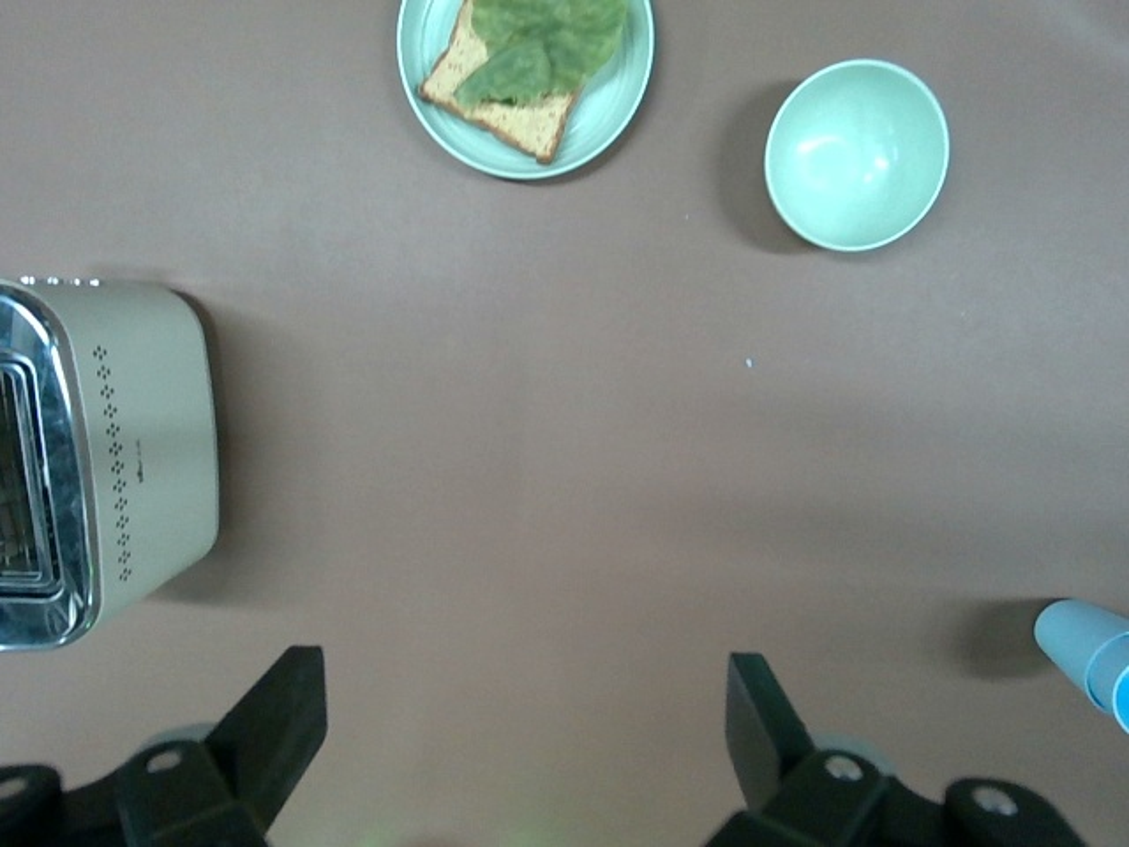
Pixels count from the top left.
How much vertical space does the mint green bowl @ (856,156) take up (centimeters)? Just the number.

4.8

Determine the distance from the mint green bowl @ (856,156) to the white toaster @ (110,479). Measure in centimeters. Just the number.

60.1

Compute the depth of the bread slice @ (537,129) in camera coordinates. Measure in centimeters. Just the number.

53.3

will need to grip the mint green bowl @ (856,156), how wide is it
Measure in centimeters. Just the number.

13.0

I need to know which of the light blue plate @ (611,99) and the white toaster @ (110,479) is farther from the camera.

light blue plate

